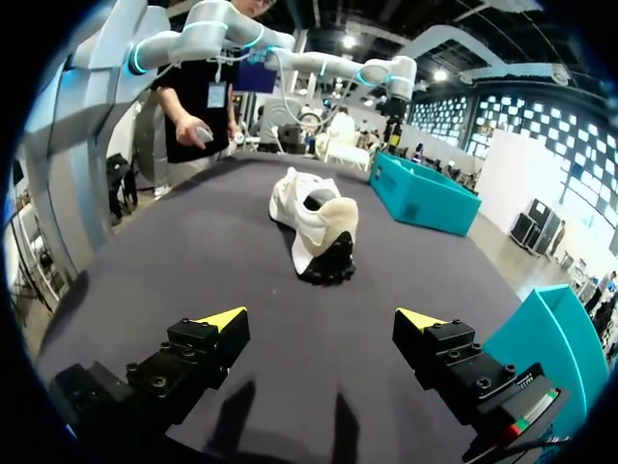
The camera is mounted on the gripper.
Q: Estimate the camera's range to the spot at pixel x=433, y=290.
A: ~12.7 inches.
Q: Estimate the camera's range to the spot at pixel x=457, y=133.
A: ~211.9 inches.
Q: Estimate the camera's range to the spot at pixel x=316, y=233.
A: ~10.5 inches.
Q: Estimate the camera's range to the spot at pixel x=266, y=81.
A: ~58.0 inches.
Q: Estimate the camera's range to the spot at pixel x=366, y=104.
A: ~233.7 inches.
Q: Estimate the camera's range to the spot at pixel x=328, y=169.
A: ~34.8 inches.
